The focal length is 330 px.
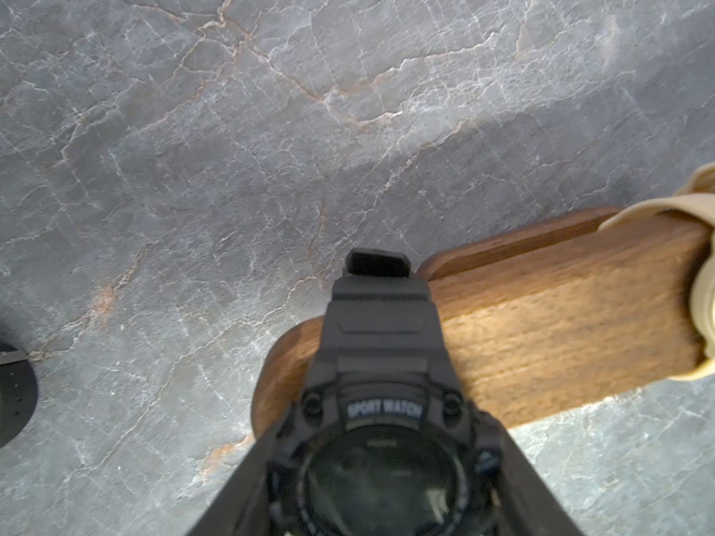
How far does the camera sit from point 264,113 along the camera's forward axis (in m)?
0.18

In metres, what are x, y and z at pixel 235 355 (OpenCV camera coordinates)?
(-0.066, 0.044, 0.188)

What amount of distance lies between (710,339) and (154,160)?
242 mm

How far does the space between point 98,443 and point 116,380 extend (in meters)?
0.03

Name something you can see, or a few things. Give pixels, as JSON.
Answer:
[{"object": "black watch", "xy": [383, 453]}]

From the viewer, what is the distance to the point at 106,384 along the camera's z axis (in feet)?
0.62

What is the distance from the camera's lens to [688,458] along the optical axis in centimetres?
18.9

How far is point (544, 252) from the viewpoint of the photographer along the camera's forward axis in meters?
0.10

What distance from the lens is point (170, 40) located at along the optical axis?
6.87 inches

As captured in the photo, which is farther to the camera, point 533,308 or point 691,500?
point 691,500

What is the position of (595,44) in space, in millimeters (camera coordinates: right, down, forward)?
(130, -115, 170)

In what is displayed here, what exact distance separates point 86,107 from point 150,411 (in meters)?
0.16

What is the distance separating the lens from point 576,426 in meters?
0.19

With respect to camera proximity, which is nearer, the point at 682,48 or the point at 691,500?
the point at 682,48

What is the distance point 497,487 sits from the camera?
68mm

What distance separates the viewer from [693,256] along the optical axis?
95mm

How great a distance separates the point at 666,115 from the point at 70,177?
0.33 meters
